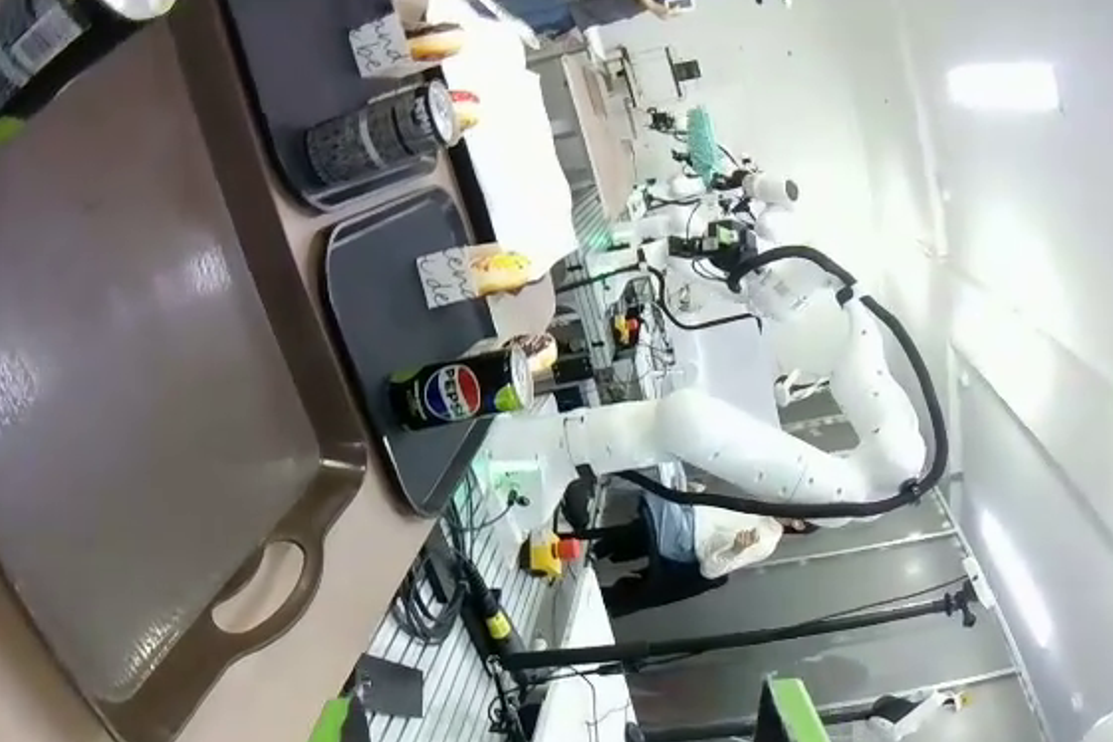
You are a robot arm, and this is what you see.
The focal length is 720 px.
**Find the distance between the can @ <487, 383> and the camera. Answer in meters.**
0.566 meters or so.

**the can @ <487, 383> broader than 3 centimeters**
yes

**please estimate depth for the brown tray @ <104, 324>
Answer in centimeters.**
Approximately 31.4 centimeters.

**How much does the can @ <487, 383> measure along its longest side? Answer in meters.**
close to 0.117 meters

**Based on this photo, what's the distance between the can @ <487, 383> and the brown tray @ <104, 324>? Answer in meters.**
~0.312 meters

